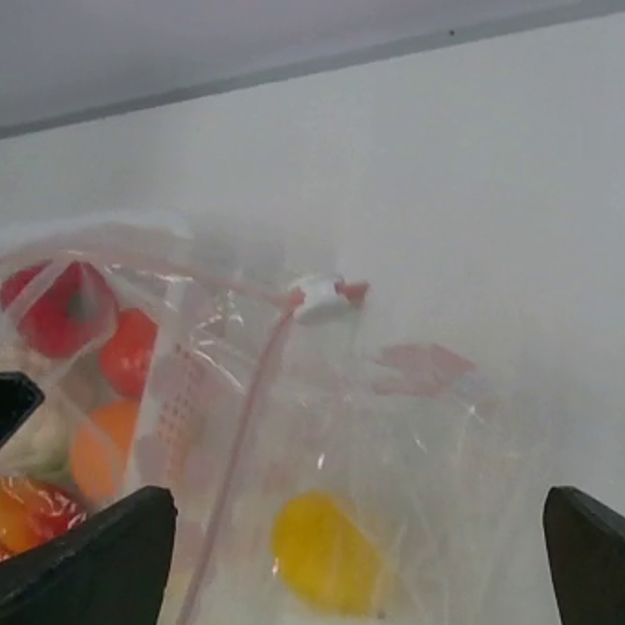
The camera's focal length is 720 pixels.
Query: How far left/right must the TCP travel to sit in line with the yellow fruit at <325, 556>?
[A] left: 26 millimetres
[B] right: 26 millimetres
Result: [A] left: 26 millimetres
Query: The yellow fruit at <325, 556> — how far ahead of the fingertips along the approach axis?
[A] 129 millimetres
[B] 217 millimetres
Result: [A] 129 millimetres
